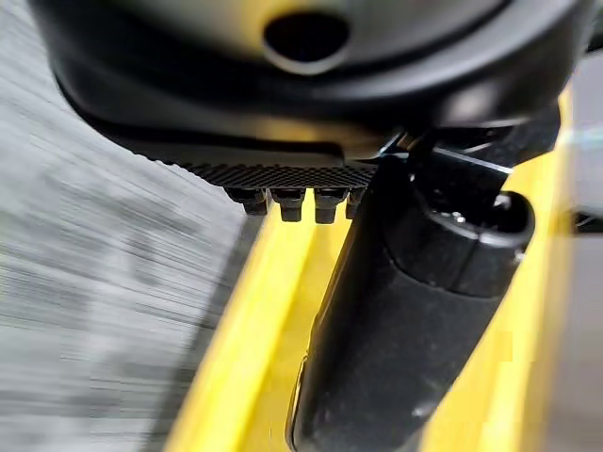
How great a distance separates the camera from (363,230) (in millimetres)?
72

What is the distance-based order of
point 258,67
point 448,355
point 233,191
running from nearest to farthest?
point 258,67 < point 448,355 < point 233,191

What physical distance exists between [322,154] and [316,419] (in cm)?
8.2

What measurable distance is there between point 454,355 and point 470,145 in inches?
2.01

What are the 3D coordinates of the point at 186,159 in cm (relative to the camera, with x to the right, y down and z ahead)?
(-3.0, -1.9, 6.7)

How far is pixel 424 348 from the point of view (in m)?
0.073

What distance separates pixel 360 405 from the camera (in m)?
0.084

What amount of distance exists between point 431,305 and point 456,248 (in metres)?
0.016

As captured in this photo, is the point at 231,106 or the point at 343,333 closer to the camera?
the point at 231,106

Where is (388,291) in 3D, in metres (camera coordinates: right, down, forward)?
(0.018, 0.013, 0.068)

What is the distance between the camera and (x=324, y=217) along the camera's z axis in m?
0.197

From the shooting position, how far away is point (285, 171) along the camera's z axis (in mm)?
90

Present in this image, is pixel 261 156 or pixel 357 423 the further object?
pixel 357 423

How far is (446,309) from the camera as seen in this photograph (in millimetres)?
67

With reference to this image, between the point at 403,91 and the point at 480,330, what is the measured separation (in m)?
0.058

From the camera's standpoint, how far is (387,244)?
0.218 ft

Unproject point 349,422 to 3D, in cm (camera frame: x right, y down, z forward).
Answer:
(1.1, 5.7, 8.8)

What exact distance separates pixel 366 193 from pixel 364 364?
47 mm

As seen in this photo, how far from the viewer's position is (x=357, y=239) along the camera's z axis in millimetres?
74

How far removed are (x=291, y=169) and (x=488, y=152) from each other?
4.9 cm

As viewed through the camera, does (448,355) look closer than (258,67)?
No

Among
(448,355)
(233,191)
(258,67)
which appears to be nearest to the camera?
(258,67)

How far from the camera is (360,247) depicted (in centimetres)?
7.3
